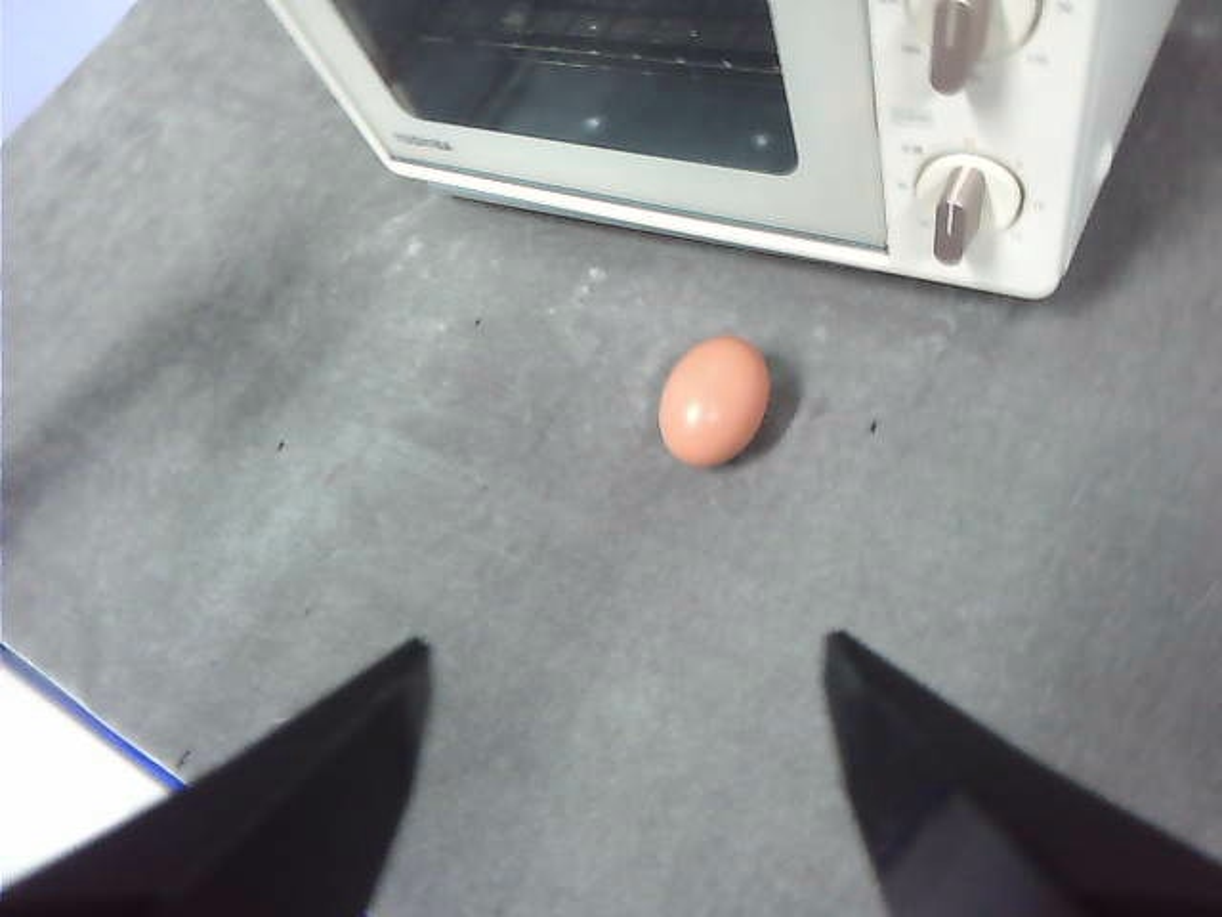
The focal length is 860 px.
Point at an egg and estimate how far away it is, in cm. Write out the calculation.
Location: (716, 398)
Endpoints: (688, 463), (740, 339)
Size in pixels = √((740 - 688)² + (463 - 339)²) = 134 px
Actual size ≈ 5.6 cm
Distance = focal length · actual size / size in pixels = 860 · 5.6 / 134 = 35.9 cm
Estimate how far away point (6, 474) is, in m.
0.516
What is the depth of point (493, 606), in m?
0.371
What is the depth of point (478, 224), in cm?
49.6
